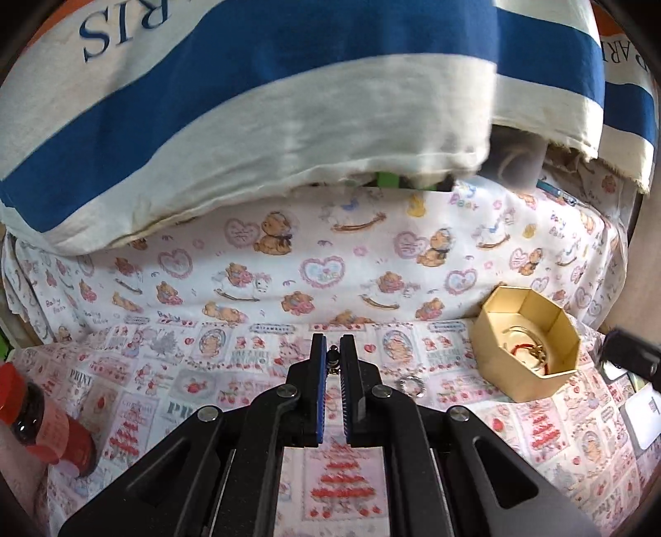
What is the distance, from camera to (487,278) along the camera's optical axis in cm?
22.2

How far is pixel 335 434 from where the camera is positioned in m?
0.154

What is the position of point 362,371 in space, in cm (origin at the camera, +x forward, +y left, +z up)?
(9.5, -1.3, -3.8)

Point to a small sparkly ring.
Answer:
(410,384)

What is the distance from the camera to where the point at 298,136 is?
0.084m

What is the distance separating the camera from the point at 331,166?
3.55 inches

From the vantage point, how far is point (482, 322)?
0.203 metres

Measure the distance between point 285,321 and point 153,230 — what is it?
5.89 inches

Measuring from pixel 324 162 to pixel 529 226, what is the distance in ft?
0.709

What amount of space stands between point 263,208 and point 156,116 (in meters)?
0.099

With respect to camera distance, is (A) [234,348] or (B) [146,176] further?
(A) [234,348]

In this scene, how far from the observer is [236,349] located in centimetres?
21.3

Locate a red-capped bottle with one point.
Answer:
(37,426)

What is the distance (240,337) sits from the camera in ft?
0.738

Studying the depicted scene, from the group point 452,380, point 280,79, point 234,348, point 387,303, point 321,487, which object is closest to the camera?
point 280,79

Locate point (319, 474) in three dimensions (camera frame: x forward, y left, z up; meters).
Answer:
(0.128, 0.006, -0.130)

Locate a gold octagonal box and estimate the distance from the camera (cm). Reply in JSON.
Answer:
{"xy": [488, 326], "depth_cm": 19.0}

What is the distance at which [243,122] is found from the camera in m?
0.080

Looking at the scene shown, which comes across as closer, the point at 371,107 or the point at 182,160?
the point at 371,107

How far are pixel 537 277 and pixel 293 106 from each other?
307mm
